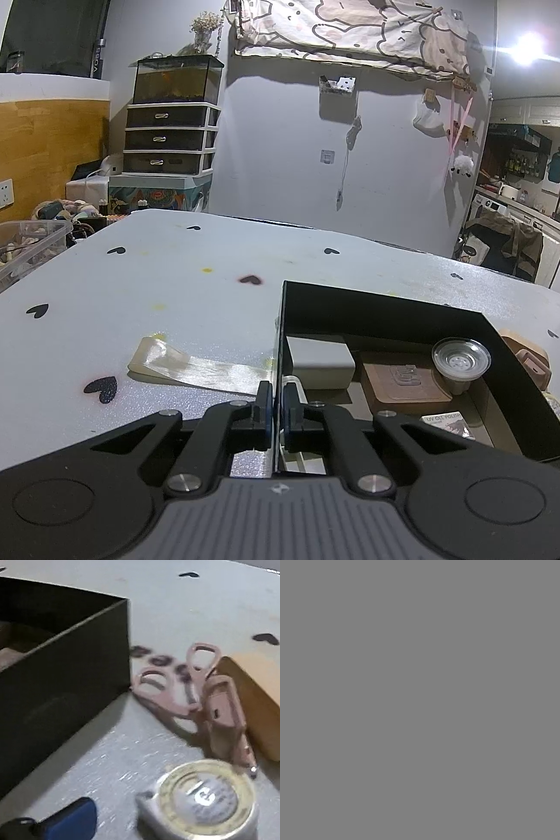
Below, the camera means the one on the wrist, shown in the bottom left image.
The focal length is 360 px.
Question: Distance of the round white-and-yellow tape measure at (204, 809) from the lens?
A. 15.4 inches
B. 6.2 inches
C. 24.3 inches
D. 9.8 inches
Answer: B

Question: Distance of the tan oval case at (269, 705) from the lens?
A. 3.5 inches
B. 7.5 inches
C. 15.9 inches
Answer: B

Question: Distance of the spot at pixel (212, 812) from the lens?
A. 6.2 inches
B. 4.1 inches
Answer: A

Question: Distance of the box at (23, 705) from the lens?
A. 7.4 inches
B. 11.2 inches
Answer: A

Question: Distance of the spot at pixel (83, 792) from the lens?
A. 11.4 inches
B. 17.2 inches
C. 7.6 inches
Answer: C

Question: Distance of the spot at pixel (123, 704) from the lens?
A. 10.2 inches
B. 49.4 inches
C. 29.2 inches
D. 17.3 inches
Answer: A

